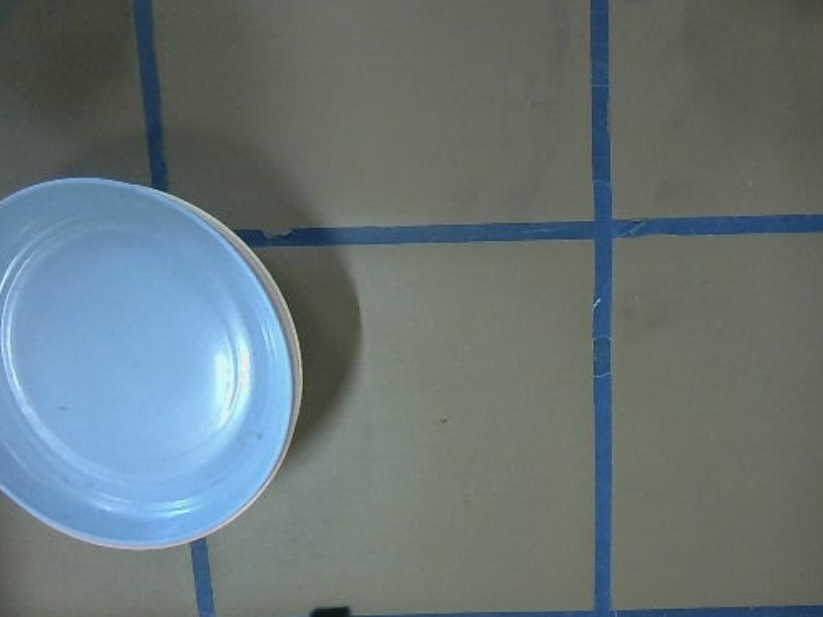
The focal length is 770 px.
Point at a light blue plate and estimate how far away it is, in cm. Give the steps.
Position in the image: (145, 351)
Opposite edges: (146, 188), (146, 547)
Size in pixels = 547 - 188 = 359 px
True size ~ 20.3 cm
Distance = focal length * true size / size in pixels = 770 * 20.3 / 359 = 43.5 cm
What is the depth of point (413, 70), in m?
0.419
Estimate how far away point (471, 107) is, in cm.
42.2
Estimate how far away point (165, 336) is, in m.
0.438
